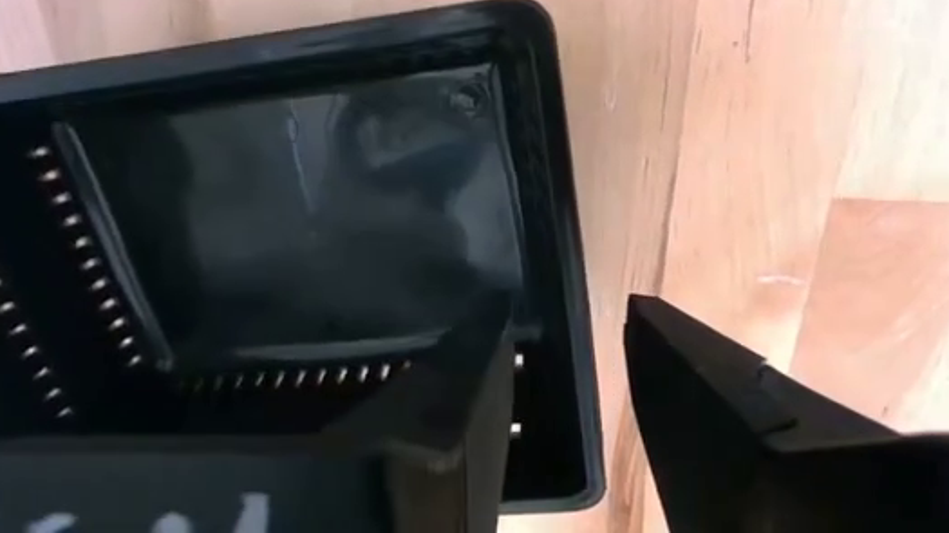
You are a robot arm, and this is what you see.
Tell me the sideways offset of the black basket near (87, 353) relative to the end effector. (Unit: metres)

0.144 metres to the left, approximately.

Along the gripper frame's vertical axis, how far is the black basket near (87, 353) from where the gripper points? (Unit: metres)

Move the gripper 0.048 metres down.

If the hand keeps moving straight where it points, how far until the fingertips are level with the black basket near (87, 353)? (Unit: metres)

Roughly 0.056 metres.

